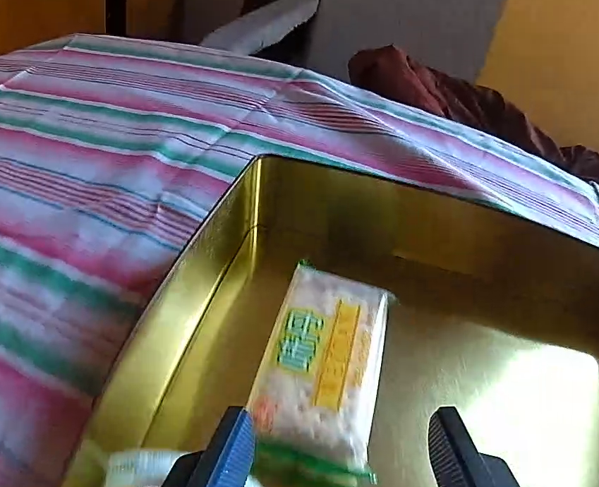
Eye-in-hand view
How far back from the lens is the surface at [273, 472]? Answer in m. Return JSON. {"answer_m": 0.159}
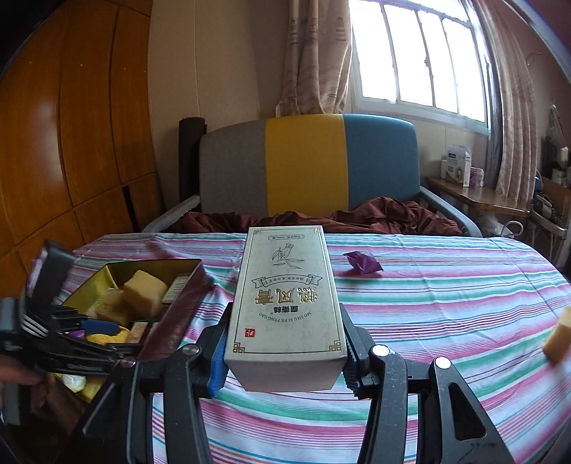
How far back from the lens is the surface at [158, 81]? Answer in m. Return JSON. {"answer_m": 1.009}
